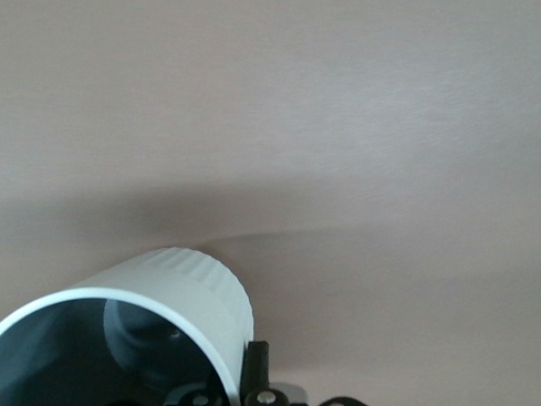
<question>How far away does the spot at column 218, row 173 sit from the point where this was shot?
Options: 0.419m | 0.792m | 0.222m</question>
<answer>0.222m</answer>
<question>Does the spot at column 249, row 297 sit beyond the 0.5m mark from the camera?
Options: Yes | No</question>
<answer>No</answer>
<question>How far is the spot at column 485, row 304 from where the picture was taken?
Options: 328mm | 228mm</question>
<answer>228mm</answer>
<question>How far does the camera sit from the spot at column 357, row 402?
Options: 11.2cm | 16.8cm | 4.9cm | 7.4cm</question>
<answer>11.2cm</answer>
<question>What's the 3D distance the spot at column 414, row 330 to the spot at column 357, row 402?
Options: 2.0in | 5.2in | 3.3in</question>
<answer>5.2in</answer>
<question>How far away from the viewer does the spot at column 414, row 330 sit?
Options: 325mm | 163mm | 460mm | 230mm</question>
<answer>230mm</answer>
